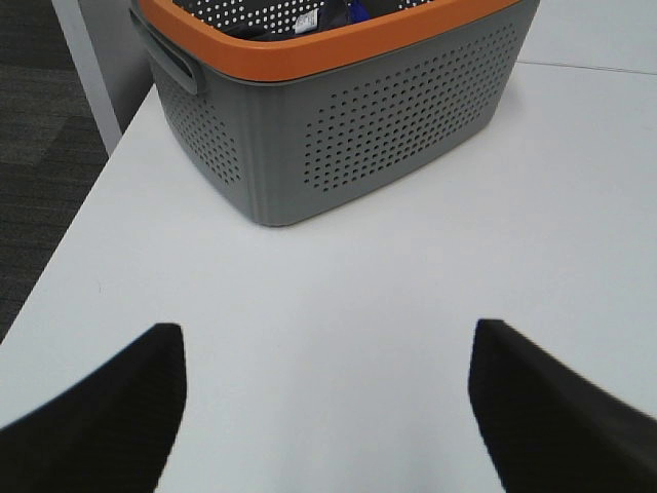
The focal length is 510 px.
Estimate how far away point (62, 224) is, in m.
1.359
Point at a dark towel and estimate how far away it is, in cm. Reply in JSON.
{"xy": [269, 31], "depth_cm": 61.1}
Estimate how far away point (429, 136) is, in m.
0.505
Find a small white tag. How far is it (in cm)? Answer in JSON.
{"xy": [305, 21], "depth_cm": 58.0}
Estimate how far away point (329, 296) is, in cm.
43.1
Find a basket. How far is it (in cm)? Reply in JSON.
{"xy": [390, 114], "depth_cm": 44.1}
